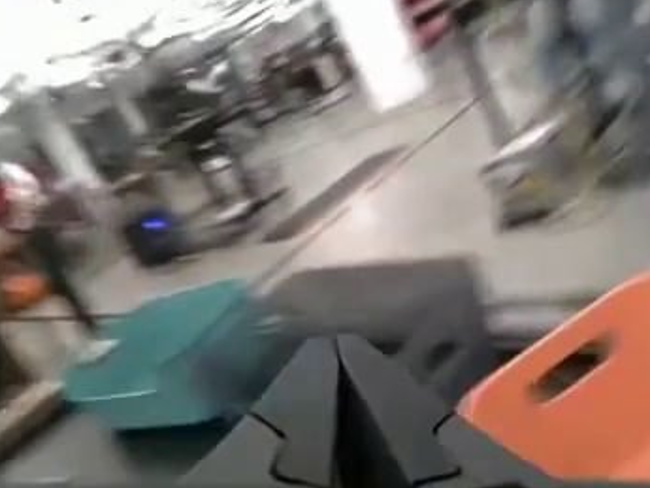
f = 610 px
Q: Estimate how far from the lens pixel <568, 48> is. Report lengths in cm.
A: 306.6 cm
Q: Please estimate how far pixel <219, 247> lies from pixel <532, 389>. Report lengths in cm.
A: 386.2 cm
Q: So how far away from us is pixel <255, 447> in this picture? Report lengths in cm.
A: 6.6 cm
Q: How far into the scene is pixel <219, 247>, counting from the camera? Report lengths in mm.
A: 4065 mm
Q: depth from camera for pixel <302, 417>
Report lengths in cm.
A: 7.3 cm
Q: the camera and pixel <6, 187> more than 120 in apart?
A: Yes
